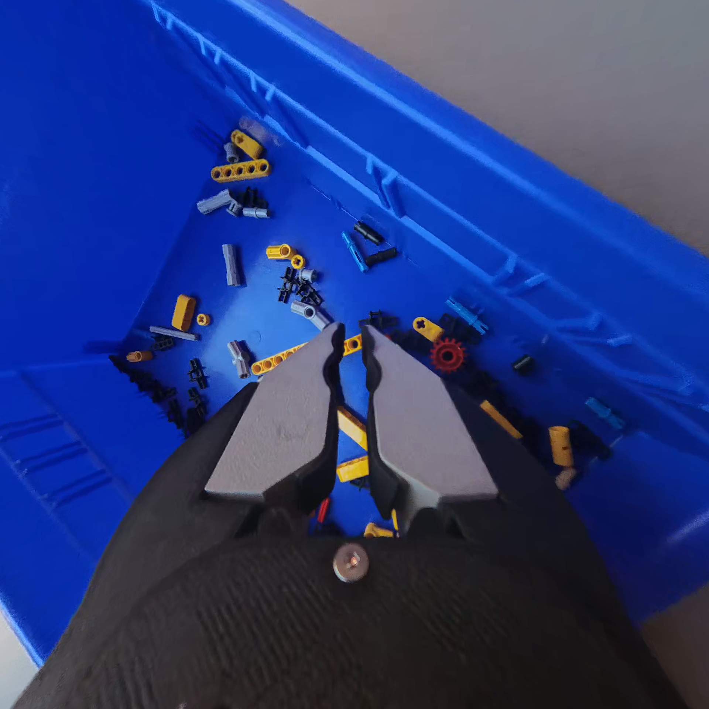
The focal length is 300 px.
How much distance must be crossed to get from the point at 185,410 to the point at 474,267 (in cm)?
20.4

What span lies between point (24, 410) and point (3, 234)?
0.305 ft

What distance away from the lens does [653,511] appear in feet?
0.336

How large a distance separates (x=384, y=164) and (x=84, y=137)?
149 mm

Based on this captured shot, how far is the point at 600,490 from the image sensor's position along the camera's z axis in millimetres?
125

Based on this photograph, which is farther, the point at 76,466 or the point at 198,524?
the point at 76,466

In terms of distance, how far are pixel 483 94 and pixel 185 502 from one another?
19.6 cm

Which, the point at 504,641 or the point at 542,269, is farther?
the point at 542,269

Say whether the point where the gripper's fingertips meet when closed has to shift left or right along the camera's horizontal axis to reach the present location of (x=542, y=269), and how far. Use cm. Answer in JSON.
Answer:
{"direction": "right", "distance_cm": 4.4}

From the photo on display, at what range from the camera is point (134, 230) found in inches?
6.91

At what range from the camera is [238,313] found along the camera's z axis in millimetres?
188

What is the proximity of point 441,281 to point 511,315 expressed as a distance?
0.043 meters

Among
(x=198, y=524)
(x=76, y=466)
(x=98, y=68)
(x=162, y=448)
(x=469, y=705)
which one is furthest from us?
(x=162, y=448)

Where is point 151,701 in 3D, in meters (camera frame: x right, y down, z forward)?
(-0.025, 0.043, 0.037)

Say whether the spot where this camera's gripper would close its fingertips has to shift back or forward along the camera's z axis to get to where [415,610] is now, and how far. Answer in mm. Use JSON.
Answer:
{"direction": "back", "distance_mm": 108}

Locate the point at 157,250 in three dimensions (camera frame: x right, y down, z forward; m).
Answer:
(-0.128, -0.068, 0.193)

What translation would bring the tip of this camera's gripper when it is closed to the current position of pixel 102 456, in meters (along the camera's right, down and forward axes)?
(-0.143, 0.073, 0.017)

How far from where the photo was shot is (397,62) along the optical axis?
0.149 m

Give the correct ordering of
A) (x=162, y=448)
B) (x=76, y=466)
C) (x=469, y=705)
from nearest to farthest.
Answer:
(x=469, y=705) → (x=76, y=466) → (x=162, y=448)

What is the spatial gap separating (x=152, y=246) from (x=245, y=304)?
0.071 m

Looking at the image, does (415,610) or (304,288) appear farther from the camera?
(304,288)

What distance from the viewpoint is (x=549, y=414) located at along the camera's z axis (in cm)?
14.1

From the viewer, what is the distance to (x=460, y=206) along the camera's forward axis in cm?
7.2

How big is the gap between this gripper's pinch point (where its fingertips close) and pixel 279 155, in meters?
0.099

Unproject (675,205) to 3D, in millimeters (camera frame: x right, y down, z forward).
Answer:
(132, -61, 123)

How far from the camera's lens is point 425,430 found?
0.079 meters

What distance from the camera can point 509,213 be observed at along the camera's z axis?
0.060 meters
